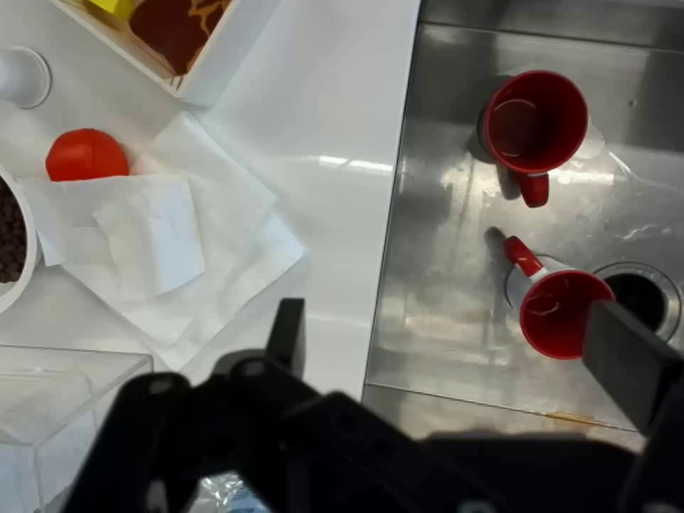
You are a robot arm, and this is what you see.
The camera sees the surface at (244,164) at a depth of 44.3 cm.
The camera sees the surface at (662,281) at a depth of 107.2 cm.
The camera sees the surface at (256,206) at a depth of 41.6 cm.
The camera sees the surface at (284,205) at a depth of 44.4 cm.
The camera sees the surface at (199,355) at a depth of 48.2 cm.
